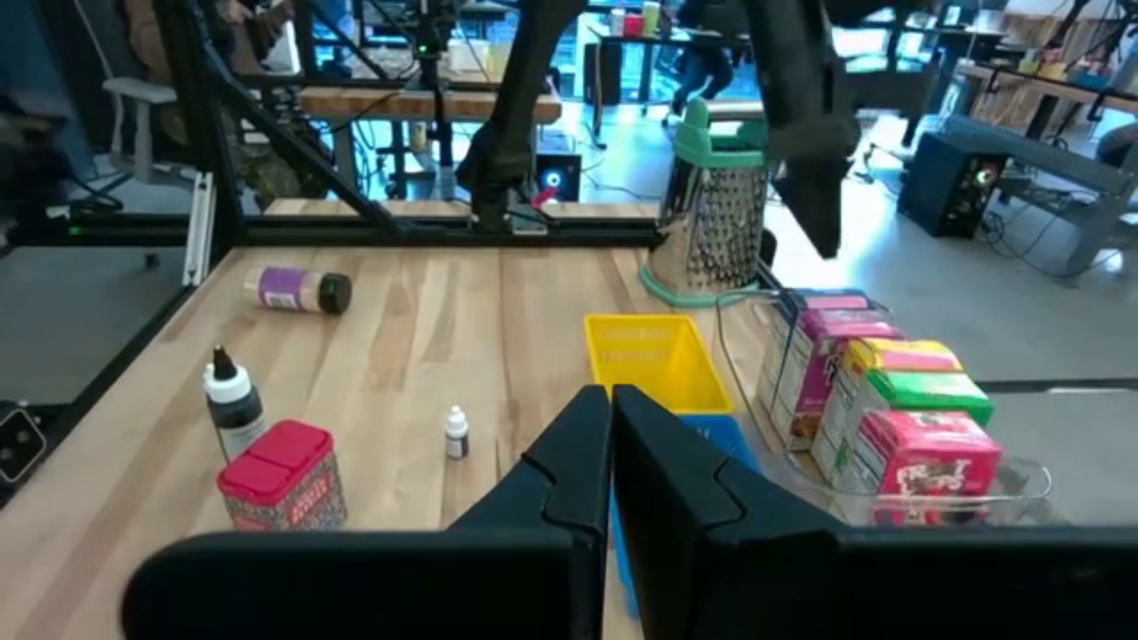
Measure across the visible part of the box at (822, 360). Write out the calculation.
Physical span ≈ 13.5 cm
Endpoints: (772, 421), (865, 309)
Span in the image = √((865 - 772)² + (421 - 309)²) = 146 px
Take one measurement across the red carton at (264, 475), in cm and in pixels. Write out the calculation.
Physical span ≈ 7.5 cm
Endpoints: (217, 477), (338, 474)
Span in the image = √((338 - 217)² + (477 - 474)²) = 121 px
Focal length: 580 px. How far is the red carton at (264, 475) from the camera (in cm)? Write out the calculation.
Distance = focal length · physical span / span in the image = 580 · 7.5 / 121 = 36.0 cm
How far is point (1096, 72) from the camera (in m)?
2.555
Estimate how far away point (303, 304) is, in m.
0.648
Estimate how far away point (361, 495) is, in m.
0.450
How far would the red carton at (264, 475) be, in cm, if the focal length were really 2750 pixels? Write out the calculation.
Distance = focal length · physical span / span in the image = 2750 · 7.5 / 121 = 170.5 cm
